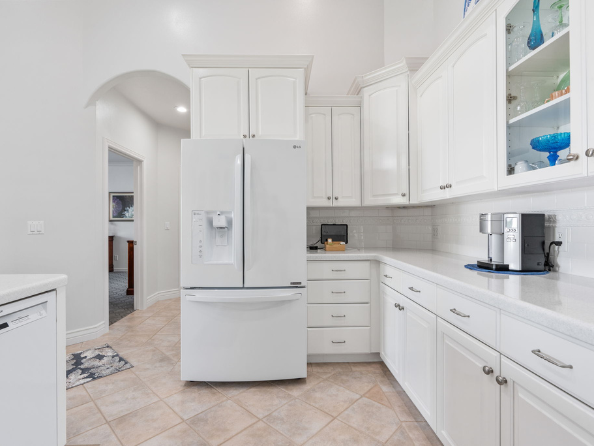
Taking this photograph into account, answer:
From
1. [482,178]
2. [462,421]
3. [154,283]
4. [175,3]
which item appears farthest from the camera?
[154,283]

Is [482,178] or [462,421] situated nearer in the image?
[462,421]

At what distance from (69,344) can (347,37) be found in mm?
3998

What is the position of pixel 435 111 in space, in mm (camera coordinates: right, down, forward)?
(962, -773, 1990)

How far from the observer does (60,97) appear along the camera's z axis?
2.56 meters

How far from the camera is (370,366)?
2.26 meters

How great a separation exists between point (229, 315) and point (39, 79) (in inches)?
106

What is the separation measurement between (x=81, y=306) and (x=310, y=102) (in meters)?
2.90

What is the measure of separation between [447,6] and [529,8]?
4.94 ft

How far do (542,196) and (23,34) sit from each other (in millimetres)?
4044

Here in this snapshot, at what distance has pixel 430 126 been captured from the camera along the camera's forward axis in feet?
6.77

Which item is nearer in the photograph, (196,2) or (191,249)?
(191,249)

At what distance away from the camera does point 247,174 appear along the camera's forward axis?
6.12ft

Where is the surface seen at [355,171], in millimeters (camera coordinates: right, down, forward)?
(529, -468, 2574)

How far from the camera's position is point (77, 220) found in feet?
8.71

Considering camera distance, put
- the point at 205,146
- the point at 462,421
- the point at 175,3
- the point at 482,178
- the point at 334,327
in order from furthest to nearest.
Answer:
the point at 175,3 → the point at 334,327 → the point at 205,146 → the point at 482,178 → the point at 462,421

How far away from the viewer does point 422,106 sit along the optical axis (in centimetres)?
217

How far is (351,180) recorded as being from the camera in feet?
8.45

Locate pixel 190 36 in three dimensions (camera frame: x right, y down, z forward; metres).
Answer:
(-1.02, -1.77, 2.67)

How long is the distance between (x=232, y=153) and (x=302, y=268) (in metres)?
0.91

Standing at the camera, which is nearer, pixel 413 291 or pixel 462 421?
pixel 462 421

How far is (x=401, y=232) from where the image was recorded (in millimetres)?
2790

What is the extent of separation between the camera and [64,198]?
102 inches
